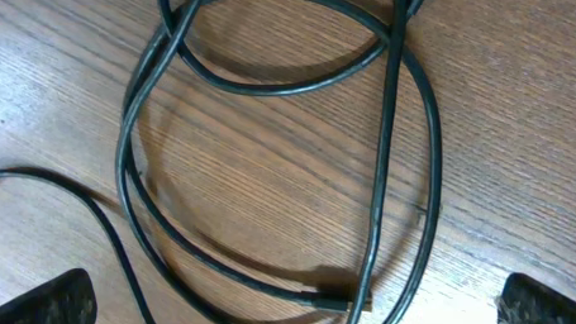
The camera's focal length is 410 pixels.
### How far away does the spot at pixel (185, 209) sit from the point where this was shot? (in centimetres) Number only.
24.6

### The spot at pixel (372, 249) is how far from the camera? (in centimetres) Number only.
20.8

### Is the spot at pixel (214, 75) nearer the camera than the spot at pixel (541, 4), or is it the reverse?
spot at pixel (541, 4)

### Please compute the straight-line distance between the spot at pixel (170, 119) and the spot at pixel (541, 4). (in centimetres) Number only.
18.8

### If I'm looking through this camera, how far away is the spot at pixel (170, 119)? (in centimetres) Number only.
23.2

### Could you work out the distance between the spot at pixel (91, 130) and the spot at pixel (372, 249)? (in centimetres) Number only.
17.8

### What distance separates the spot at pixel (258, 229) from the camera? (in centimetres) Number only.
23.5

